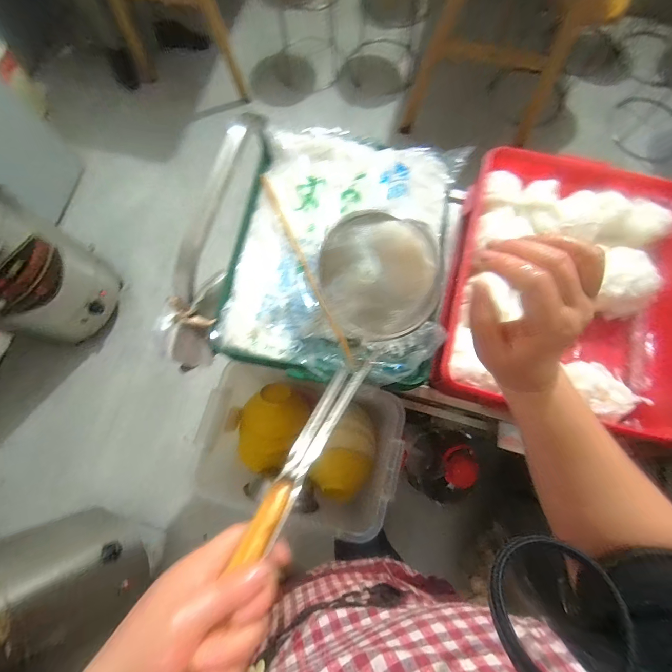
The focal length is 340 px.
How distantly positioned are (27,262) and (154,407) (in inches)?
25.51

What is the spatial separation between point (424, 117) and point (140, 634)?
2.104 metres

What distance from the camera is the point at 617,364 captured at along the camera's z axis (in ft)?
2.025

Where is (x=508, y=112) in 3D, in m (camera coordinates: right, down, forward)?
(0.807, -1.047, 1.591)

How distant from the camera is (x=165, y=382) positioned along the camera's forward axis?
4.532ft

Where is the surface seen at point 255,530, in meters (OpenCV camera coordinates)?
(-0.061, 0.148, 0.258)

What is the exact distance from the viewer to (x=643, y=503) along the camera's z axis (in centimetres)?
29.5

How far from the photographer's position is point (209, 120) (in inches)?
73.48

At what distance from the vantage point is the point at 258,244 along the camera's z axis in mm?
628

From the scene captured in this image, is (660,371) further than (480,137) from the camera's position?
No

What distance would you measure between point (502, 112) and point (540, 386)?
5.980 ft

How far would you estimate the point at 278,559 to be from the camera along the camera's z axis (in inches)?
10.10

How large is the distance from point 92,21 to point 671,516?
2563 mm

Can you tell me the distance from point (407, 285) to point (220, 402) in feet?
1.907

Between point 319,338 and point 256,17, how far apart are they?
5.818 ft

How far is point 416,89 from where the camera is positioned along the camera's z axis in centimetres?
166.9

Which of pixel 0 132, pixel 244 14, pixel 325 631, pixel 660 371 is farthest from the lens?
pixel 244 14

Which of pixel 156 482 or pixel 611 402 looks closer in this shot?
pixel 611 402

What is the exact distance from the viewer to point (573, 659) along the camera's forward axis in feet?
0.632

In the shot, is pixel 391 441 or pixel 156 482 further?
pixel 156 482

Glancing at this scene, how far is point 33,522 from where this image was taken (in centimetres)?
127.8

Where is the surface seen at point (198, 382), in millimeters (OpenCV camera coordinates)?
(-568, 192, 1404)

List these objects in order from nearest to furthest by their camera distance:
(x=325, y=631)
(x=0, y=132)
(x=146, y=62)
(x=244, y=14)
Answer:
(x=325, y=631)
(x=0, y=132)
(x=244, y=14)
(x=146, y=62)
